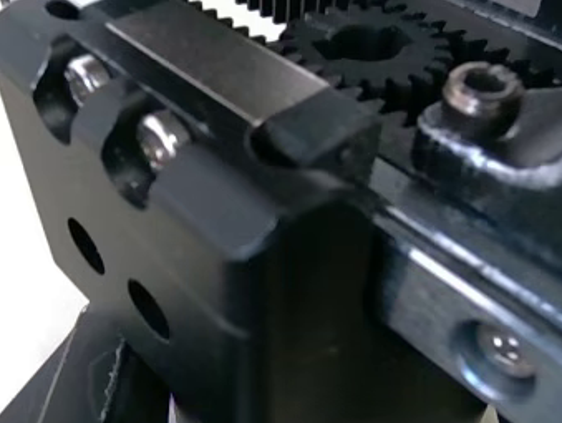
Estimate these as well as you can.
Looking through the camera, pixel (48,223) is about 7.0 centimeters away.
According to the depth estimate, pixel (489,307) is 5.1 centimeters from the camera.
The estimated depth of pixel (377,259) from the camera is 5.5 centimeters.
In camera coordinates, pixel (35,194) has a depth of 6.9 centimeters.
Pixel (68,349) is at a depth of 7.0 centimeters.
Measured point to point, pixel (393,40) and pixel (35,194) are 4.0 centimeters apart.
